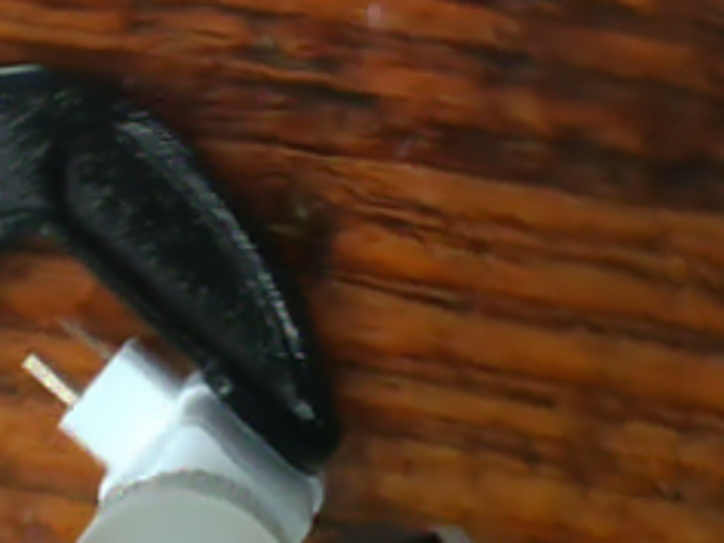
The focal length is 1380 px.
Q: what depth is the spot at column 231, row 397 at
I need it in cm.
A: 34.4
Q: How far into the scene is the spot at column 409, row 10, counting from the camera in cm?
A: 34.5
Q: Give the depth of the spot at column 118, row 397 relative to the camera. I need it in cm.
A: 34.7
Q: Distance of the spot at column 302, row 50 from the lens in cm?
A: 34.8
